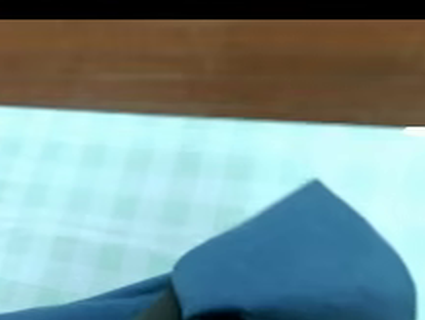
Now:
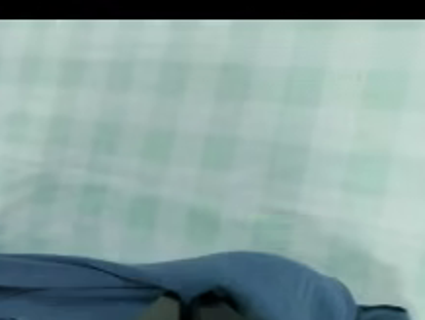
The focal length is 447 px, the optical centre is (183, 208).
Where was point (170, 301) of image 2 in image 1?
on the gripper
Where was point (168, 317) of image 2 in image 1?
on the gripper
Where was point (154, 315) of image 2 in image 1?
on the gripper
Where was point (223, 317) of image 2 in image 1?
on the gripper
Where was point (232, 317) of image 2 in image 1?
on the gripper
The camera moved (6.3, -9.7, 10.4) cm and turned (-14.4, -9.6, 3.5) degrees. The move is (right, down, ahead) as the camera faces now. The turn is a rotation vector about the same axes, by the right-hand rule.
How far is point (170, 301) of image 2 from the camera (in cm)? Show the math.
Same point in image 1: it moves with the camera, so can't triangulate
Depth ≈ 16.9 cm
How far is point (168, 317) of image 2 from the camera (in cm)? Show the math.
Same point in image 1: it moves with the camera, so can't triangulate
Depth ≈ 15.4 cm
